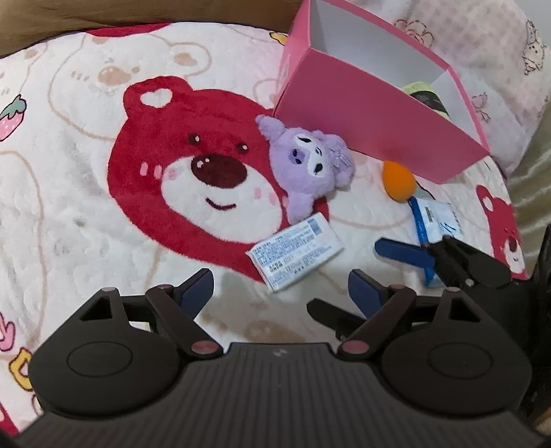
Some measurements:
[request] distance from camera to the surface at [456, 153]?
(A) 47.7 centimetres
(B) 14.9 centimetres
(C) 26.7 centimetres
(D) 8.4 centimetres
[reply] C
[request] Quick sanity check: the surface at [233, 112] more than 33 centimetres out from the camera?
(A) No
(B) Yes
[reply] A
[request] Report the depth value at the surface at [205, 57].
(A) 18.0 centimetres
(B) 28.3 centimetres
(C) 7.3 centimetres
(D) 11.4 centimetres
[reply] B
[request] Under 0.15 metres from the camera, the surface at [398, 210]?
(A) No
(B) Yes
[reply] A
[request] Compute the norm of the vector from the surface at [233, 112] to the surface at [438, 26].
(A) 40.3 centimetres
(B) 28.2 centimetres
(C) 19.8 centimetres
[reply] A
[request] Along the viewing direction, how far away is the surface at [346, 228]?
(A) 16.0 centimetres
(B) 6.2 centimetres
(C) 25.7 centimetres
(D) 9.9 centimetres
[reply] C
